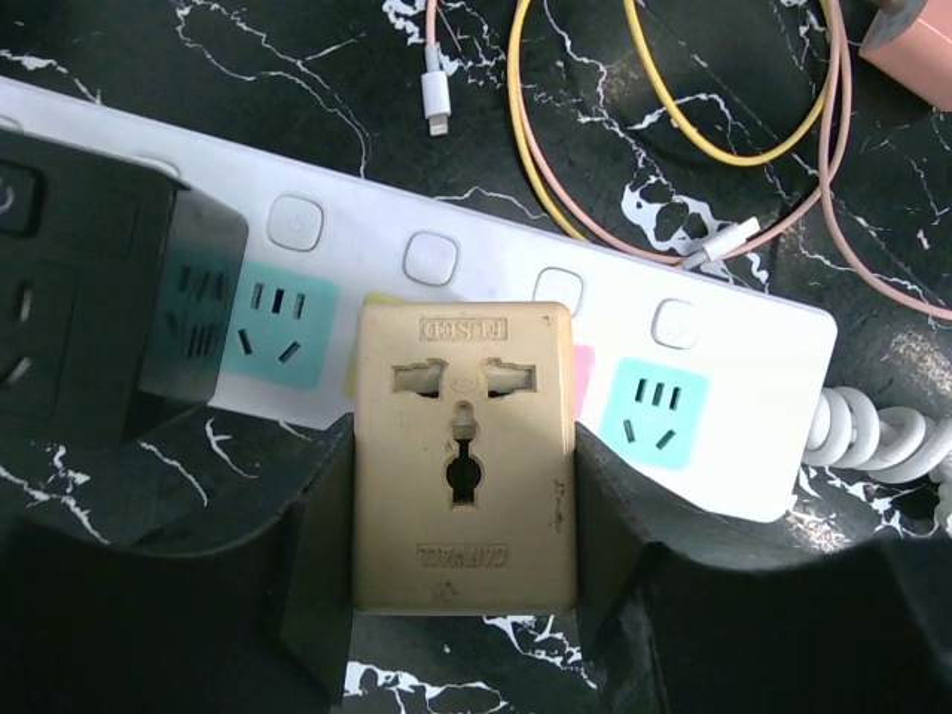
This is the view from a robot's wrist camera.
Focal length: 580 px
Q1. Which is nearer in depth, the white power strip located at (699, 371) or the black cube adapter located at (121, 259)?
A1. black cube adapter

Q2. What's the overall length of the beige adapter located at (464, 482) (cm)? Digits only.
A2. 6.4

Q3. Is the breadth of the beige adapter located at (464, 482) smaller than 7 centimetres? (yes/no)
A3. yes

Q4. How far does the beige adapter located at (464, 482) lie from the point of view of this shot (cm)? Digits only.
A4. 12.3

